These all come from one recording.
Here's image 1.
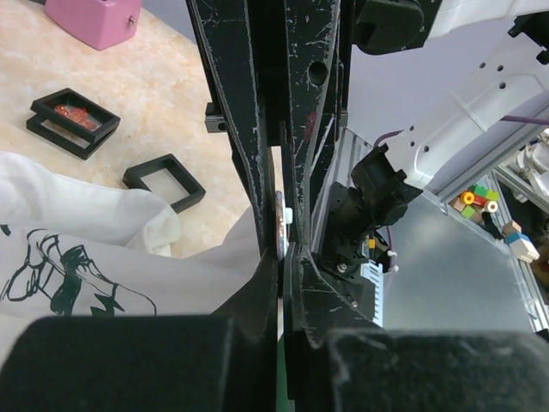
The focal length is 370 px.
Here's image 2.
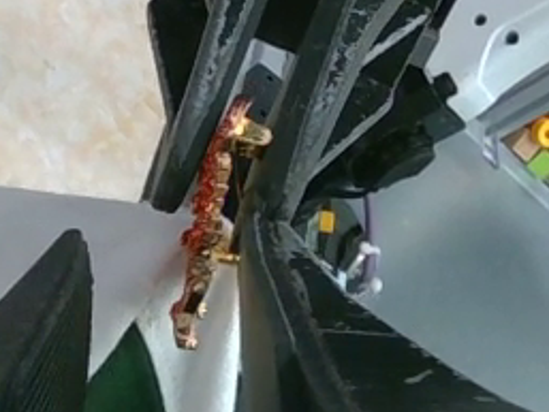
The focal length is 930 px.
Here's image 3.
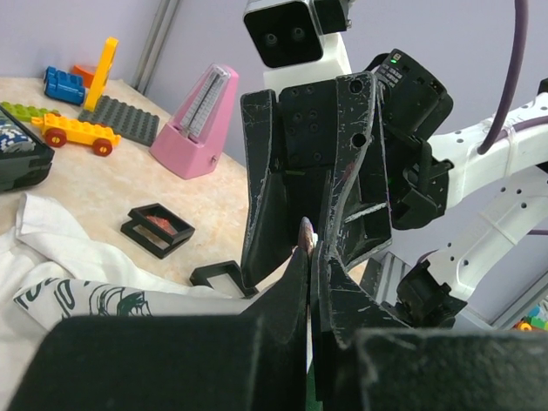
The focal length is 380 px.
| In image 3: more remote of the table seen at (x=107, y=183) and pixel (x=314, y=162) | the table seen at (x=107, y=183) |
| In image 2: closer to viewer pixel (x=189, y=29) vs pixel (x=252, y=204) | pixel (x=252, y=204) |
